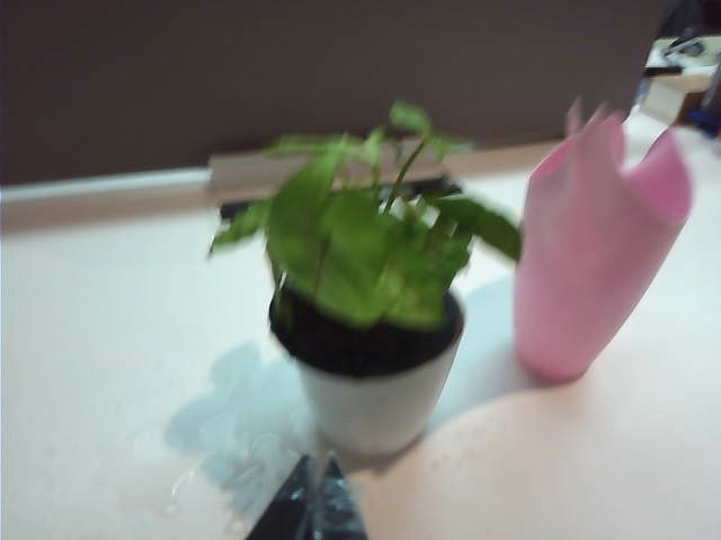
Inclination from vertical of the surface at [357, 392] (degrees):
13
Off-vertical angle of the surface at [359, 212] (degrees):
22
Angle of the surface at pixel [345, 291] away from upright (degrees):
1
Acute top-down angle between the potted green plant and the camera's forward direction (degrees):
10
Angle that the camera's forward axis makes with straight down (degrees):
54
